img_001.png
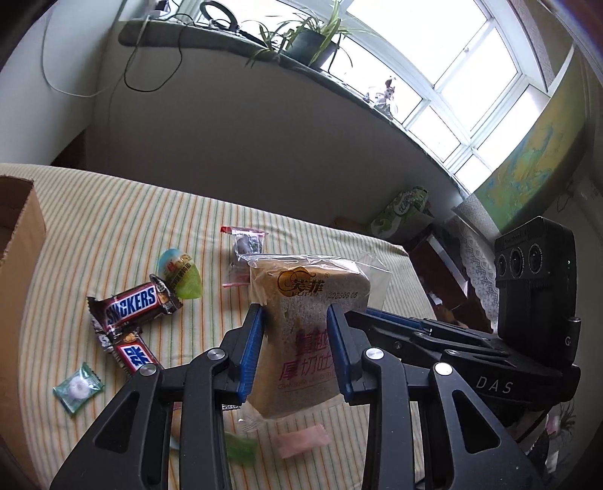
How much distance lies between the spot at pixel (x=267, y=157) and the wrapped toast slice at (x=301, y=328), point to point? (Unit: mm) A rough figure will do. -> 631
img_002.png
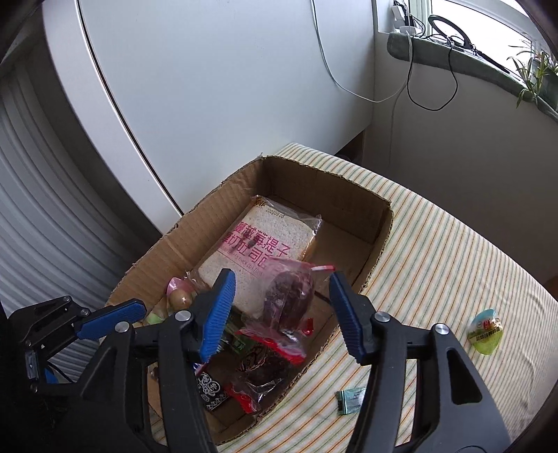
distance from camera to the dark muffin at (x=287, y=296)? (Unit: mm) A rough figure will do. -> 140
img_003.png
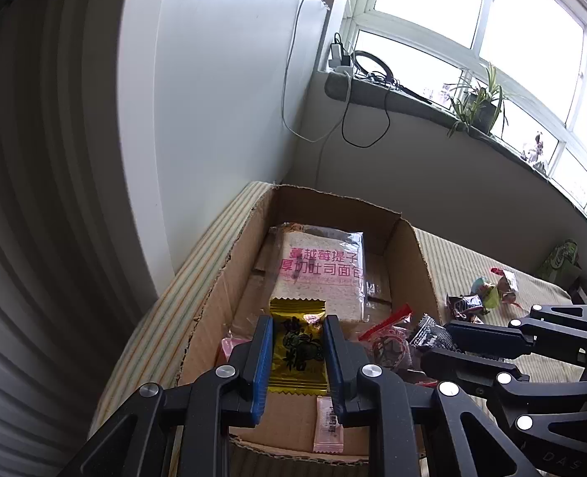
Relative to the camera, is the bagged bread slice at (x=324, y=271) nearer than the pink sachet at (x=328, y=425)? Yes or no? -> No
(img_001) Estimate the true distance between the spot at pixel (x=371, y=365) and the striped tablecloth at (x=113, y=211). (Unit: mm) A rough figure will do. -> 273
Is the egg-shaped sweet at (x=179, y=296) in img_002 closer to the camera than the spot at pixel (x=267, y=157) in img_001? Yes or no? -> Yes
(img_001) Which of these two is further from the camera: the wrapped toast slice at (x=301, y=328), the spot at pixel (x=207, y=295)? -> spot at pixel (x=207, y=295)
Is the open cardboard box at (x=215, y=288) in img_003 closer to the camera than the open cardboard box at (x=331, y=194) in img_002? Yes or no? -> Yes
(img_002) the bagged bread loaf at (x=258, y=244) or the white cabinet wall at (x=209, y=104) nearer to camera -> bagged bread loaf
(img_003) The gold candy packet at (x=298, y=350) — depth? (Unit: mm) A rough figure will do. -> 109
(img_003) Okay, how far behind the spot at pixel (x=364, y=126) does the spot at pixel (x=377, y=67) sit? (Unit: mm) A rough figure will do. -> 365
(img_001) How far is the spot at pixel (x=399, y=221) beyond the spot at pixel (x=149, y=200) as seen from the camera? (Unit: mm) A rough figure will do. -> 636
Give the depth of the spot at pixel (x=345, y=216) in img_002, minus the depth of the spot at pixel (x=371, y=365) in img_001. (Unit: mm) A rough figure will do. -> 152
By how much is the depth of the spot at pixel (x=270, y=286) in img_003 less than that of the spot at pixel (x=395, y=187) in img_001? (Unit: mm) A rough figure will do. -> 633
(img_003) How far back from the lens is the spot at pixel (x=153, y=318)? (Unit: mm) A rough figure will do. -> 200
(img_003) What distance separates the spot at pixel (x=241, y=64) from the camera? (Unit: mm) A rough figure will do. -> 248
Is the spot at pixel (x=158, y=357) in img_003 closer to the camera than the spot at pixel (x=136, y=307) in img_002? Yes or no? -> No
